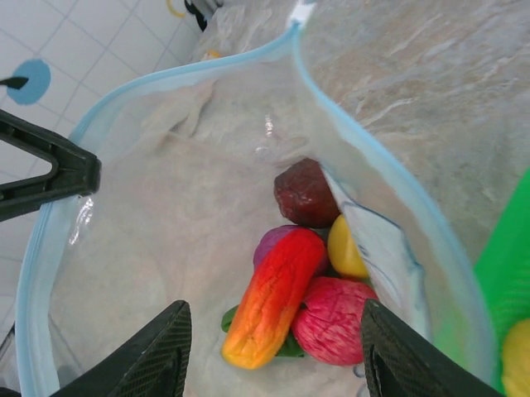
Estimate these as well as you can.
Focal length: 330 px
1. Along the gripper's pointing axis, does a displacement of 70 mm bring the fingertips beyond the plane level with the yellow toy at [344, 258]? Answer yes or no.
No.
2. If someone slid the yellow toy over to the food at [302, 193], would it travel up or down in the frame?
Up.
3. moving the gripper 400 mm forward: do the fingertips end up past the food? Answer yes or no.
Yes.
